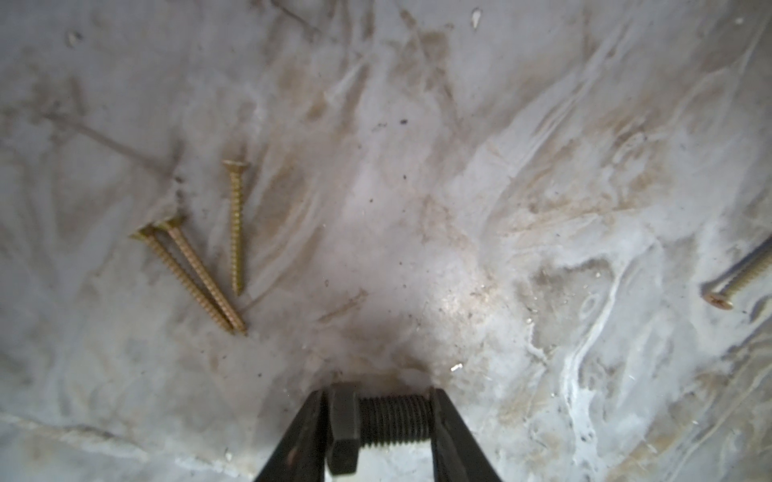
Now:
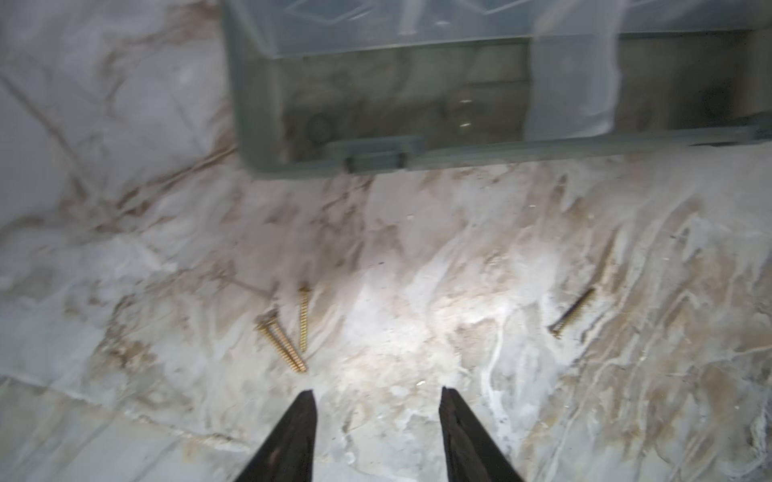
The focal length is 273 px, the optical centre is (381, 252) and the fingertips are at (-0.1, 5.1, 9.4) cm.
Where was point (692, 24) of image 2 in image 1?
out of view
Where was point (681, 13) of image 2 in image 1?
out of view
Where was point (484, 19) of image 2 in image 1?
out of view
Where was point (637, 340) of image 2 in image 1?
out of view
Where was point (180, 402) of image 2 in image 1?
[6, 368]
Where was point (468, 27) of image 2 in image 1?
out of view
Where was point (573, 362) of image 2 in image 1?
[728, 351]
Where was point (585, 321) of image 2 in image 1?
[769, 279]
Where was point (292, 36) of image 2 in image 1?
out of view
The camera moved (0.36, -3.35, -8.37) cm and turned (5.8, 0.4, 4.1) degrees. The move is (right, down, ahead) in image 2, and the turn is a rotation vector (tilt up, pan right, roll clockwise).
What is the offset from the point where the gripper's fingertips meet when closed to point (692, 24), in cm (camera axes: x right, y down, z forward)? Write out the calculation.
Same point in image 1: out of view, so can't triangulate
Depth ≈ 15.3 cm
Right of the camera ≈ 17.4 cm
Down from the camera ≈ -12.0 cm
From the fingertips = (right, down, depth) − fingertips = (17.4, -12.0, 15.3) − (-0.1, 5.1, 9.4) = (17.5, -17.1, 5.9) cm
Between the fingers? no
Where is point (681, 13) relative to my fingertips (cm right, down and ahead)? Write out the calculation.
Same point in image 1: out of view, so can't triangulate
Depth ≈ 14.1 cm
Right of the camera ≈ 15.5 cm
Down from the camera ≈ -11.6 cm
From the fingertips = (right, down, depth) − fingertips = (15.5, -11.6, 14.1) − (-0.1, 5.1, 9.4) = (15.6, -16.7, 4.7) cm
Between the fingers? no
